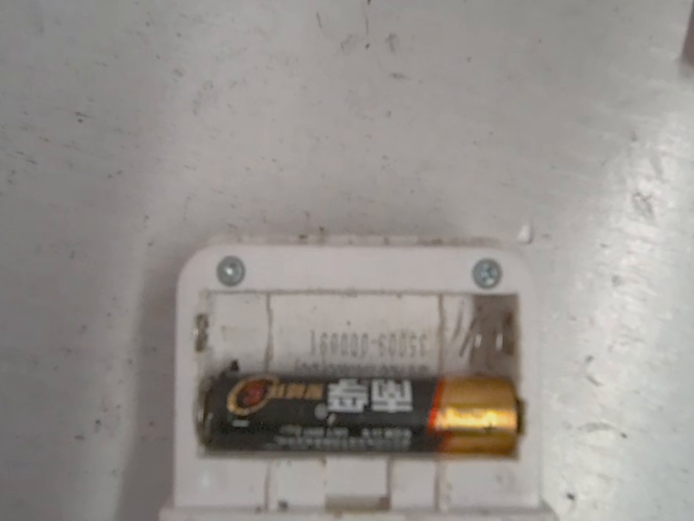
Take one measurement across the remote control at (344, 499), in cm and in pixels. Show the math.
Actual size ~ 5.2 cm
Edges: (166, 499), (545, 499)
Size in pixels = 545 - 166 = 379 px
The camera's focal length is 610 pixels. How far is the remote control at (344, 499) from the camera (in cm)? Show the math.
Depth = focal length * actual size / size in pixels = 610 * 5.2 / 379 = 8.4 cm
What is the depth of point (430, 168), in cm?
11.3
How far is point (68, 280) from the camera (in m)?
0.114
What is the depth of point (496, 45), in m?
0.114
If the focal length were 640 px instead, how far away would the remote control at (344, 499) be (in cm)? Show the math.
Depth = focal length * actual size / size in pixels = 640 * 5.2 / 379 = 8.8 cm
